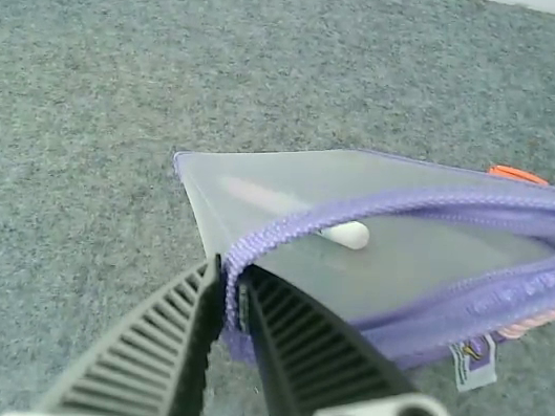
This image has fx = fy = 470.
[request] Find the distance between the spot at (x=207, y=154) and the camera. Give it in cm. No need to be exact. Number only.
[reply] 33
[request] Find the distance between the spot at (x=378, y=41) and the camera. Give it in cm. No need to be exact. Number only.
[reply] 42
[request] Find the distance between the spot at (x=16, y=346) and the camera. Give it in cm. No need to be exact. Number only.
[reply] 25
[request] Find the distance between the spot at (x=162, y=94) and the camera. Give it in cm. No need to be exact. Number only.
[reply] 35
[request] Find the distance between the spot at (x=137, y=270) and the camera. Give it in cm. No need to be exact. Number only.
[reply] 28
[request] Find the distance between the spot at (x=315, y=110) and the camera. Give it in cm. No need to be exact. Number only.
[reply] 37
